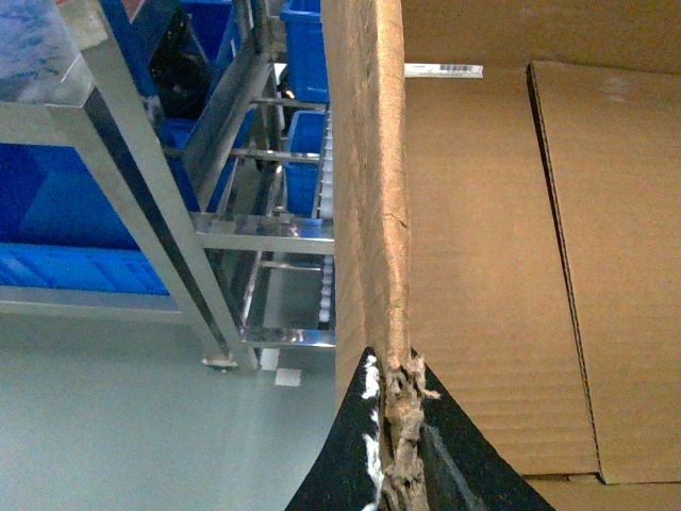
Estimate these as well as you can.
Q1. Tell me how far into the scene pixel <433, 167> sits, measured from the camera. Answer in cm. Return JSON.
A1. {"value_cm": 29.6}

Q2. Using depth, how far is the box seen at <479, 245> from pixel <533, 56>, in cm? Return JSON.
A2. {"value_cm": 15.2}

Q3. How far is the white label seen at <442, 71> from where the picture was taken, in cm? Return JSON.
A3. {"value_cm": 31.6}

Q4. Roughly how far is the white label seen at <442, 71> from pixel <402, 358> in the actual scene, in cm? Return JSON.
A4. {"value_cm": 29.0}

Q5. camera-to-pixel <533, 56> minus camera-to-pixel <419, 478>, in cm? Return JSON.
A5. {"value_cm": 23.5}

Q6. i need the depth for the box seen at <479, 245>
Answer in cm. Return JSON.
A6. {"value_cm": 28.1}

